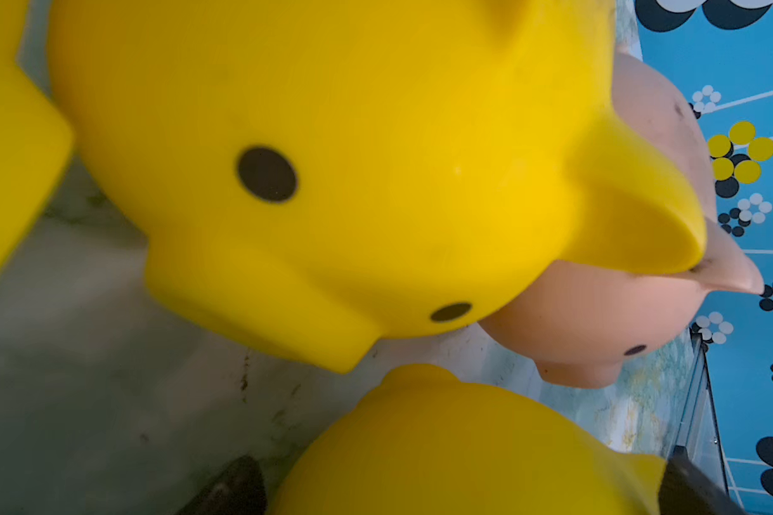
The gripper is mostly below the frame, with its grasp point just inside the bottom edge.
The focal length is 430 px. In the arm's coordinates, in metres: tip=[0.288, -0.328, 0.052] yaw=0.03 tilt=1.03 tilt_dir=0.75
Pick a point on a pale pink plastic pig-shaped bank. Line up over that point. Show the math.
Pale pink plastic pig-shaped bank: pixel (589, 316)
Going straight down, the gripper lands at: (450, 482)
Offset right in the picture ≈ 0.049 m
Offset up in the picture ≈ 0.033 m
Picture right, in the arm's axes = (cos(yaw), sin(yaw)) = (cos(0.03), sin(0.03)) = (1.000, 0.030)
Picture up, in the arm's axes = (-sin(yaw), cos(yaw)) = (-0.030, 1.000)
Move = offset right × picture right + offset up × picture up = 0.049 × (1.000, 0.030) + 0.033 × (-0.030, 1.000) = (0.048, 0.034) m
Target = tip + move = (0.288, -0.328) + (0.048, 0.034) = (0.336, -0.294) m
Length of the move = √(0.048² + 0.034²) = 0.059 m
Lined up before moving (within 0.02 m)? 0.059 ≥ 0.02, so no
